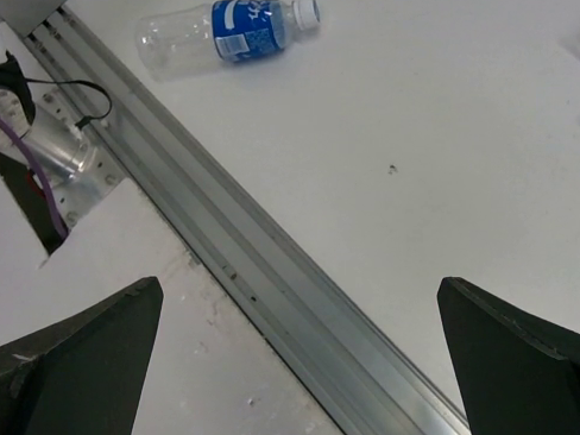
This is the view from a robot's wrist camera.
Not the pixel distance, the real one: how far is the spot at (517,99) from the blue-labelled bottle at (234,32)?
around 28.9 cm
What distance is the spot at (88,70) from the camera at?
around 61.7 cm
So which is further, the spot at (96,136) or the blue-labelled bottle at (234,32)?
the spot at (96,136)
How far away from the viewer does the spot at (455,4) sit?
around 48.0 cm
depth from camera for the spot at (371,214)
around 43.0 cm
How far apart are the spot at (88,70) and the spot at (416,329) in real space, point to point?
around 52.2 cm
